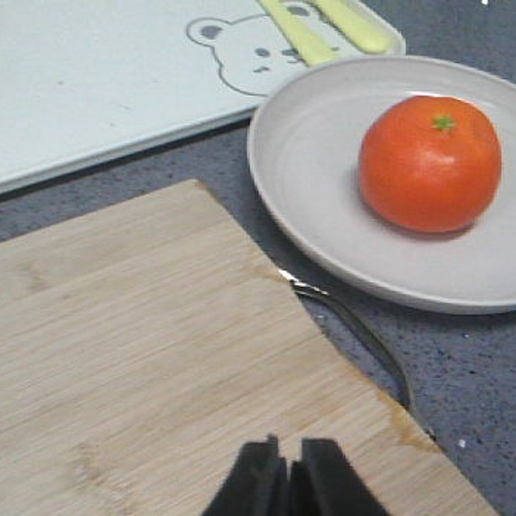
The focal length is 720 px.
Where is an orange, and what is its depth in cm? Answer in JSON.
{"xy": [431, 153], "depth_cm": 34.4}
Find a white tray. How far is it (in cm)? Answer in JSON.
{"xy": [8, 96], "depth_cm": 41.1}
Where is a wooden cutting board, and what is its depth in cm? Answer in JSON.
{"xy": [40, 400], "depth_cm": 27.6}
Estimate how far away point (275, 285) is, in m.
0.325
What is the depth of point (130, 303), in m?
0.310
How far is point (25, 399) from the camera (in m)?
0.275
